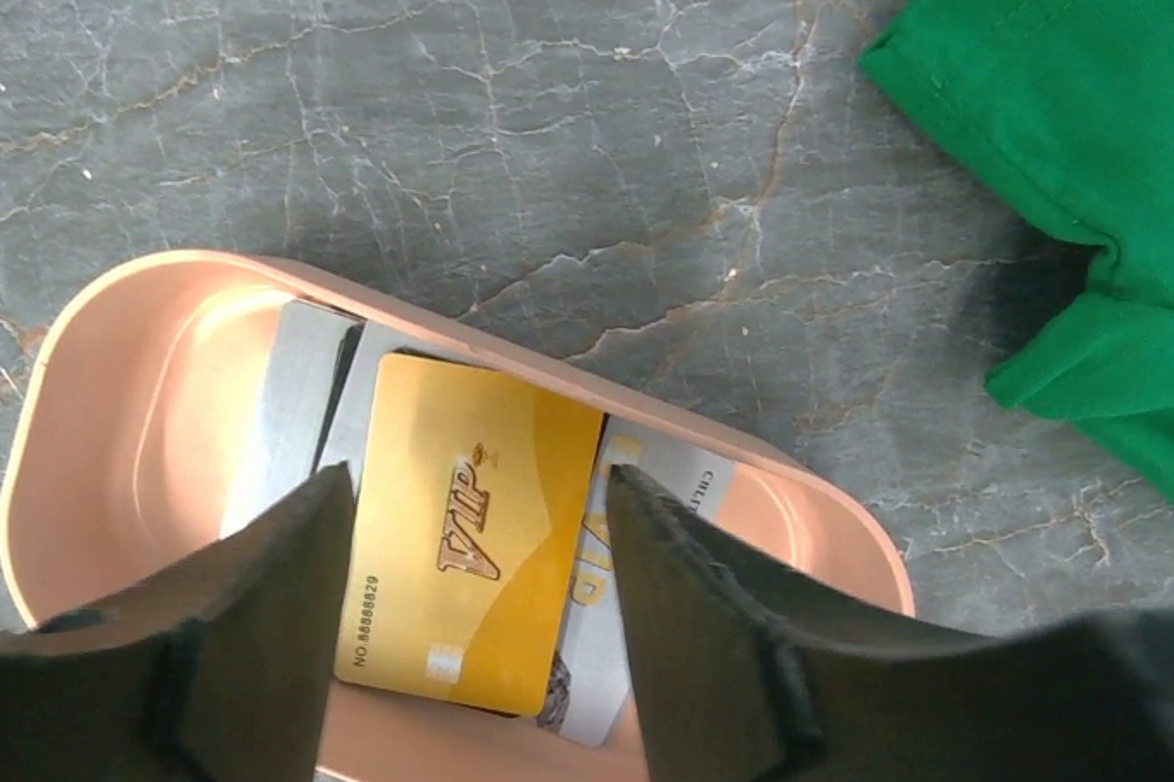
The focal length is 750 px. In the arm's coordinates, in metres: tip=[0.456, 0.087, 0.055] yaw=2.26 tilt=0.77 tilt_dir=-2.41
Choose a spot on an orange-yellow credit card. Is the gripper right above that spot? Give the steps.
Orange-yellow credit card: at (467, 498)
Going straight down, the gripper lands at: (485, 451)
Error right in the picture: about -0.005 m
Error up in the picture: about -0.012 m
Picture right, in the arm's axes = (cos(yaw), sin(yaw)) = (cos(2.26), sin(2.26)) = (-0.636, 0.772)
Picture up, in the arm's axes = (-sin(yaw), cos(yaw)) = (-0.772, -0.636)
Move = error right * picture right + error up * picture up = -0.005 * (-0.636, 0.772) + (-0.012) * (-0.772, -0.636) = (0.012, 0.004) m
Goal = tip + move = (0.456, 0.087) + (0.012, 0.004) = (0.468, 0.091) m
Length of the move = sqrt(0.012^2 + 0.004^2) = 0.013 m
Lined up (within 0.02 m)? 0.013 < 0.02, so yes
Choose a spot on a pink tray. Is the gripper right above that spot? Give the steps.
Pink tray: at (104, 413)
Going straight down, the gripper lands at: (485, 451)
Error right in the picture: about -0.089 m
Error up in the picture: about 0.010 m
Picture right, in the arm's axes = (cos(yaw), sin(yaw)) = (cos(2.26), sin(2.26)) = (-0.636, 0.772)
Picture up, in the arm's axes = (-sin(yaw), cos(yaw)) = (-0.772, -0.636)
Move = error right * picture right + error up * picture up = -0.089 * (-0.636, 0.772) + 0.010 * (-0.772, -0.636) = (0.049, -0.075) m
Goal = tip + move = (0.456, 0.087) + (0.049, -0.075) = (0.505, 0.012) m
Length of the move = sqrt(0.049^2 + (-0.075)^2) = 0.090 m
Lined up (within 0.02 m)? 0.090 >= 0.02, so no
